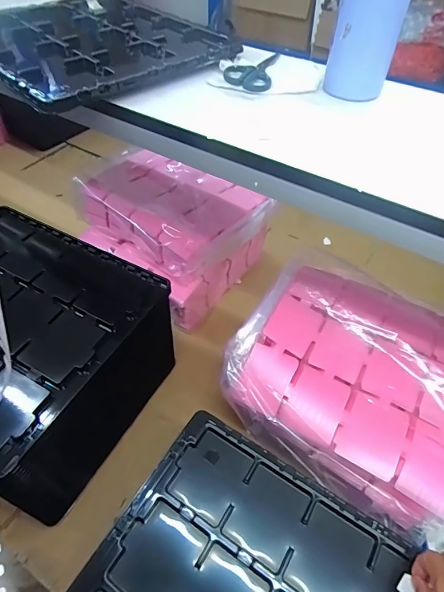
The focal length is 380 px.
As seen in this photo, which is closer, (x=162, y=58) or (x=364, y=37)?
(x=364, y=37)

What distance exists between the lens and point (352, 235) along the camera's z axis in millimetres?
994

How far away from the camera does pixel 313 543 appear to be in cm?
45.1

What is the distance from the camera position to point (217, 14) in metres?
1.985

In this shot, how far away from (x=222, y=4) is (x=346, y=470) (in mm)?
2240

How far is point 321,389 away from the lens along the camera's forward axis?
553 mm

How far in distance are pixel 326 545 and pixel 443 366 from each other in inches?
12.03

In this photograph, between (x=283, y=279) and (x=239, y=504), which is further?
(x=283, y=279)

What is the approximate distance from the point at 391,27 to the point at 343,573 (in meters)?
0.636

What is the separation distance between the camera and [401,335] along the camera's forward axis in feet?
1.995

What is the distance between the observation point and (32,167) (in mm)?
1199

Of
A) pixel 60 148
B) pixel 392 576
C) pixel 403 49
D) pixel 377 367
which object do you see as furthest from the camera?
pixel 403 49

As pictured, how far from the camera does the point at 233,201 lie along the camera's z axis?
775 mm

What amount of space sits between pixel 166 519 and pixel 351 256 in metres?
0.773

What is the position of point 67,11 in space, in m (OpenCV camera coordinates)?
(-0.261, -0.482, 0.650)

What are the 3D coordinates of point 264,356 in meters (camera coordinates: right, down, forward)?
(0.064, 0.093, 0.589)

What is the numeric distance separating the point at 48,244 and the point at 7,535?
0.462 m

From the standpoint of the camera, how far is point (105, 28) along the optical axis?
23.92 inches

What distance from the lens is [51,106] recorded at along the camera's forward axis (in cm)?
46.0

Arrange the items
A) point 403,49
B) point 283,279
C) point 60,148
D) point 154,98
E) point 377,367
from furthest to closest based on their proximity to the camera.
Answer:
point 403,49 → point 60,148 → point 283,279 → point 377,367 → point 154,98

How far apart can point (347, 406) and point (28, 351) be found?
44.0 centimetres

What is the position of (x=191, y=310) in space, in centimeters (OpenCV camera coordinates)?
(-6.3, 2.9, 80.5)

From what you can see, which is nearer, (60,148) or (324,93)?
(324,93)
